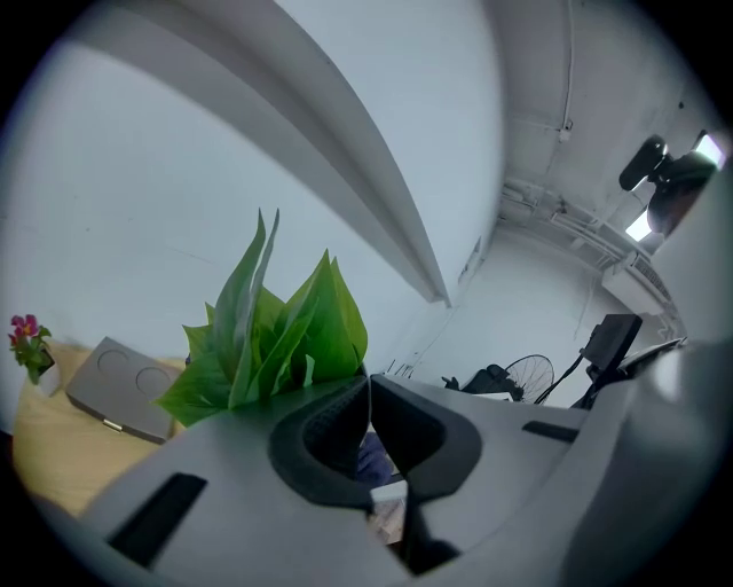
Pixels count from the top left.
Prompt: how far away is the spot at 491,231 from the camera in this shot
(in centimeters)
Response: 201.1 cm.

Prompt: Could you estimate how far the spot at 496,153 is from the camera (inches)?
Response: 36.6 in.

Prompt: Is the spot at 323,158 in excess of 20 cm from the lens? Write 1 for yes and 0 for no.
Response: 1

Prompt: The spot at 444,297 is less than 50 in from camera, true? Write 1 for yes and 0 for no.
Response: 0

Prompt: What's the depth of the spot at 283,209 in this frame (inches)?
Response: 15.6 in.

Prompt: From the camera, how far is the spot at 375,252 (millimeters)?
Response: 749 mm.

